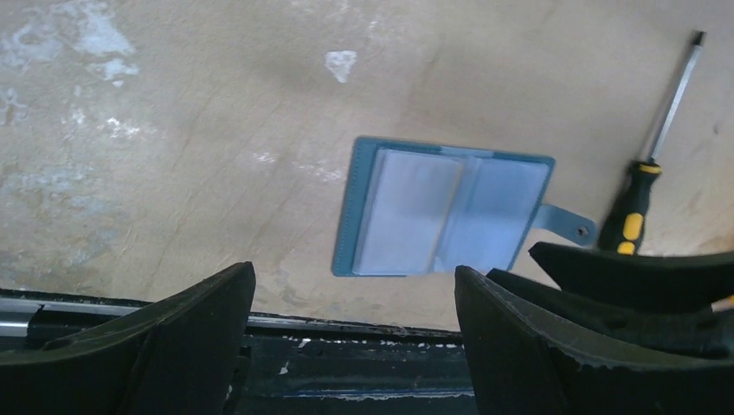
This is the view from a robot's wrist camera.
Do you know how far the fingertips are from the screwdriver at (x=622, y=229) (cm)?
approximately 28.4 cm
